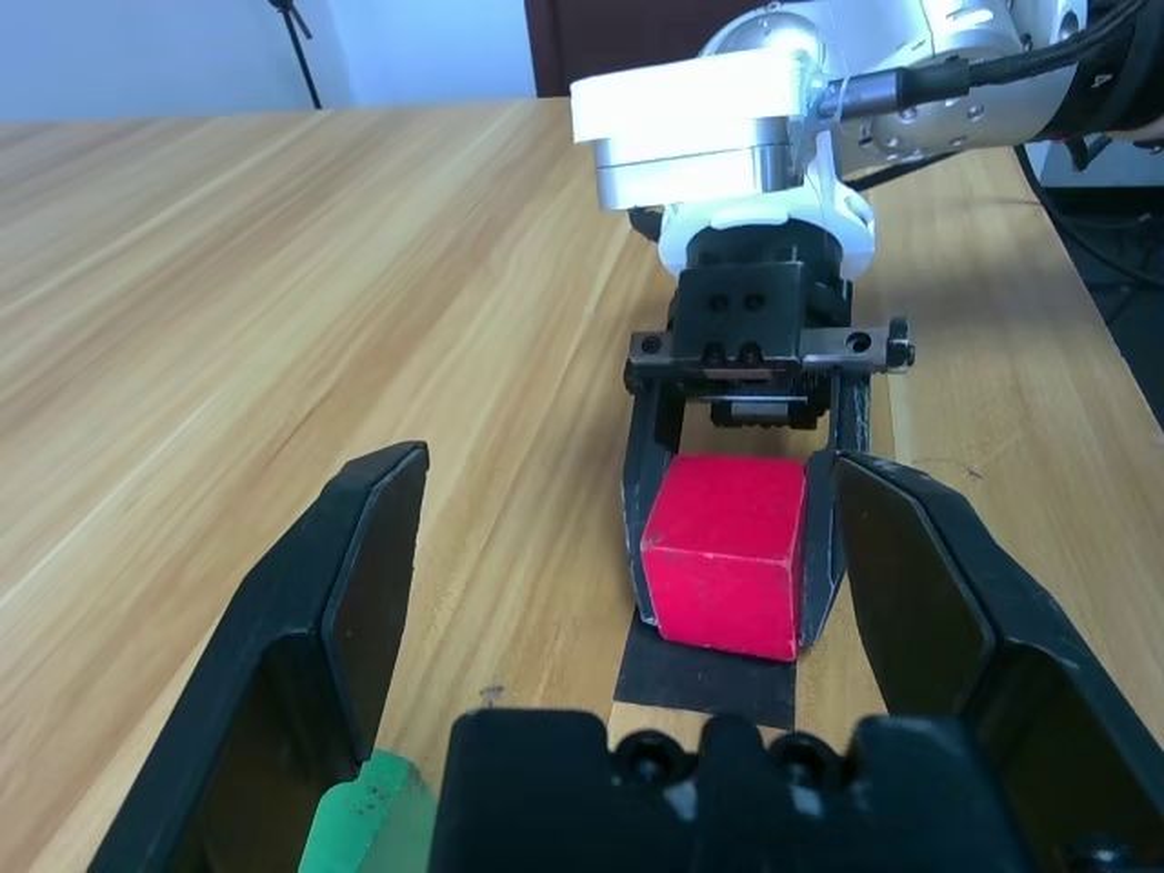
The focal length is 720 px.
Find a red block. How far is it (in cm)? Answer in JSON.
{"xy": [721, 537], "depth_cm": 19.7}
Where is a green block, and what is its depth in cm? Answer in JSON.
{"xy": [373, 822], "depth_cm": 15.0}
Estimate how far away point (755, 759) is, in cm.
6.3
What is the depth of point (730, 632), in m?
0.209
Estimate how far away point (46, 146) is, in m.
0.781
